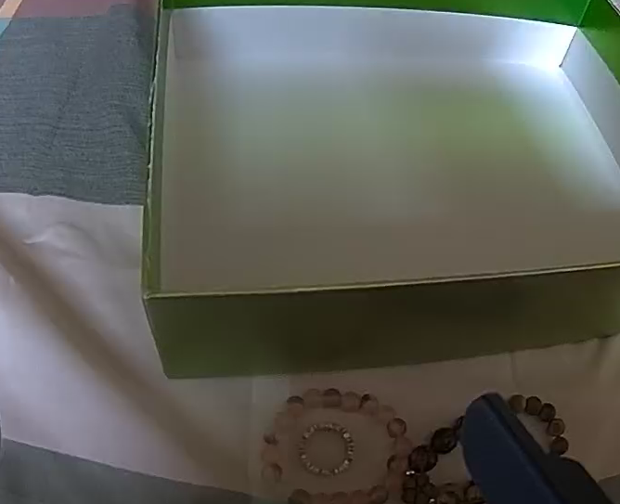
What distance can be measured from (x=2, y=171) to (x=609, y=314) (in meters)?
0.309

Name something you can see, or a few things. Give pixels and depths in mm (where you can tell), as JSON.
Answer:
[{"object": "pink bead bracelet", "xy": [329, 454]}, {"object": "empty green box", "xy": [413, 329], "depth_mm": 206}]

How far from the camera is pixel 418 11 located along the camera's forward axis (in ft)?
1.053

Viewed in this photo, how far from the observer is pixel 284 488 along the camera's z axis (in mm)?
207

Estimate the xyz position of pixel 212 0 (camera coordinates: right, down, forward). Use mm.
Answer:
(-52, -142, 297)

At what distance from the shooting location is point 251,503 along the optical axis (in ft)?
0.663

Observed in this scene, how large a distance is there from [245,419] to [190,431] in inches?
0.88

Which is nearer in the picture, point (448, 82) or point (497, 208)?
point (497, 208)

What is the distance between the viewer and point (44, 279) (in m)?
0.240

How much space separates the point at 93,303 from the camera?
0.780ft

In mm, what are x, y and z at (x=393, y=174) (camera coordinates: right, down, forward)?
(44, -40, 297)

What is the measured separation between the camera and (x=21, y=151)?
0.914ft

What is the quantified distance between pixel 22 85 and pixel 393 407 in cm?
27.7

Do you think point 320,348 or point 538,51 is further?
point 538,51

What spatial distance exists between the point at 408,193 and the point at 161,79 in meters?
0.137

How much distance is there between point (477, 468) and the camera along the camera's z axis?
106 millimetres

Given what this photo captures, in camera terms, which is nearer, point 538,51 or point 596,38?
point 596,38

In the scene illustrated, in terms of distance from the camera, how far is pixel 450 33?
0.338 m
